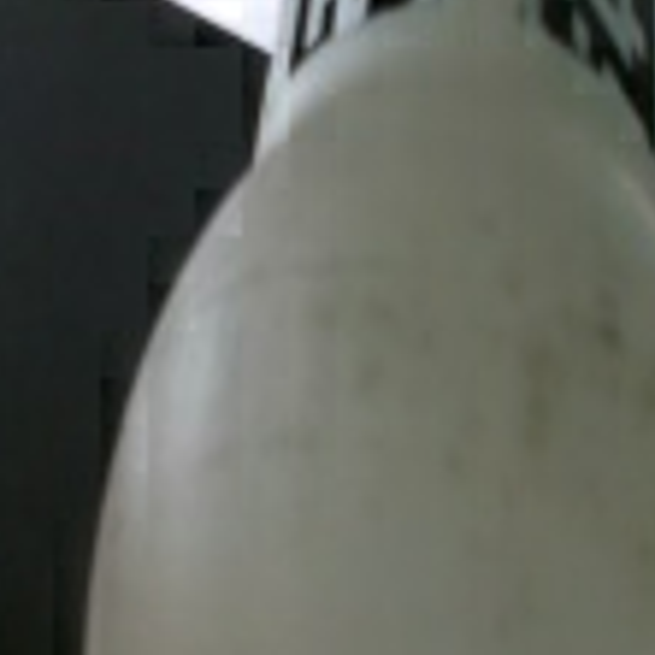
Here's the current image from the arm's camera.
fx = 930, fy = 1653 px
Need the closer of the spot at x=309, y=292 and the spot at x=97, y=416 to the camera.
the spot at x=309, y=292
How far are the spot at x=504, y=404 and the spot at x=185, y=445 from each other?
~2.3 cm
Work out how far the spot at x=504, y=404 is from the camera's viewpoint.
~6.0 cm
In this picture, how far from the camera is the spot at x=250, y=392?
~6.4 cm
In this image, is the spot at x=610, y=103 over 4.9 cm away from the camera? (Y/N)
Y
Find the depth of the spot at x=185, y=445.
~6.7 cm
